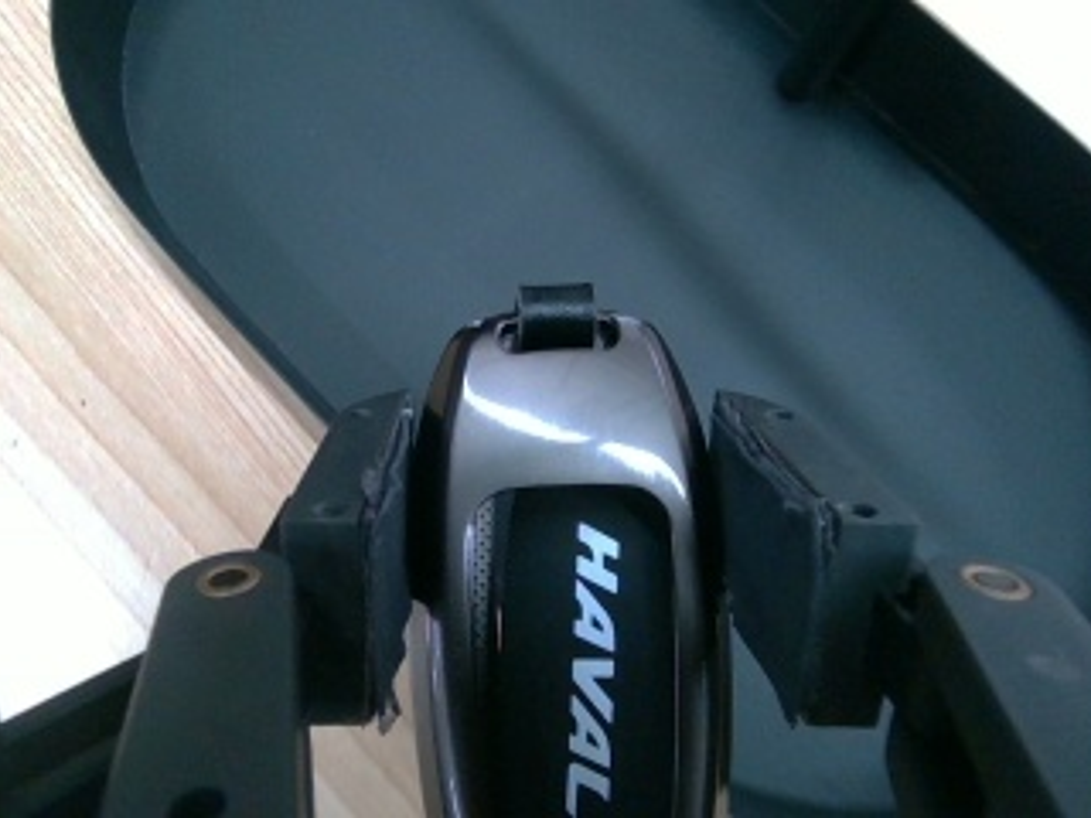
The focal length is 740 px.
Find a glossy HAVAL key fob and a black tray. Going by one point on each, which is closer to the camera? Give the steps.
Glossy HAVAL key fob: pixel (567, 645), depth ≈ 8.6 cm
Black tray: pixel (383, 161), depth ≈ 18.6 cm
Compare the depths: 8.6 < 18.6
Answer: glossy HAVAL key fob
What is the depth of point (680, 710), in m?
0.086
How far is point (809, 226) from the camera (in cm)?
18.3
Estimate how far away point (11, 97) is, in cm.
18.9
